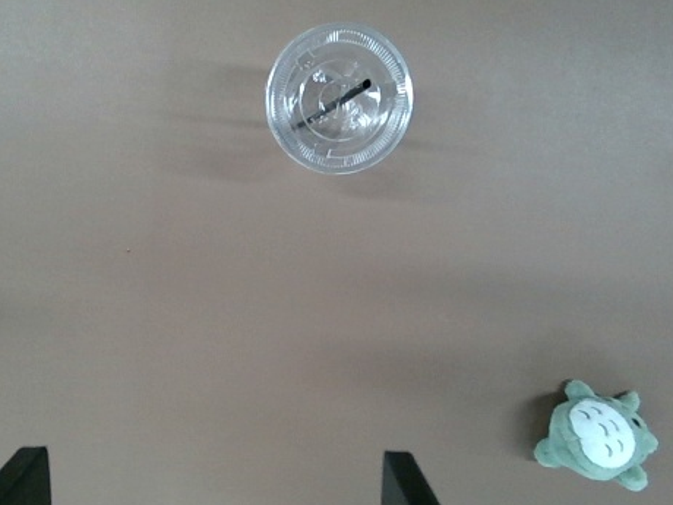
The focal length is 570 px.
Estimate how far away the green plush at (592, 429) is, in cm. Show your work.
Real size: about 10.4 cm
Edge pixels: (551, 418), (655, 447)
Apparent size = sqrt((655 - 551)^2 + (447 - 418)^2) = 108 px
Distance = focal length * real size / apparent size = 570 * 10.4 / 108 = 54.9 cm
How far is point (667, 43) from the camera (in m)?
0.50
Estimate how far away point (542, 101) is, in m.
0.51
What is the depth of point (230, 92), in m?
0.51
